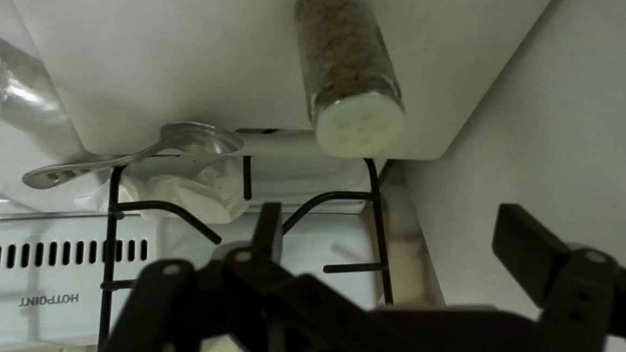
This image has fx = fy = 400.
1. Report the depth value at the spot at pixel [423, 63].
266 millimeters
2. What distance separates the spot at pixel [591, 244] from the camera?
224 millimeters
3. What's the distance to the spot at pixel [584, 201] from the camera position?
229 millimeters
4. Is the spot at pixel [314, 176] set back farther from the camera than the spot at pixel [323, 88]? Answer yes or no.
yes
5. Compute the depth of the spot at pixel [328, 137] in camera coordinates.
178 millimeters
6. Guess how far the spot at pixel [184, 255] is from the lens.
377 millimeters
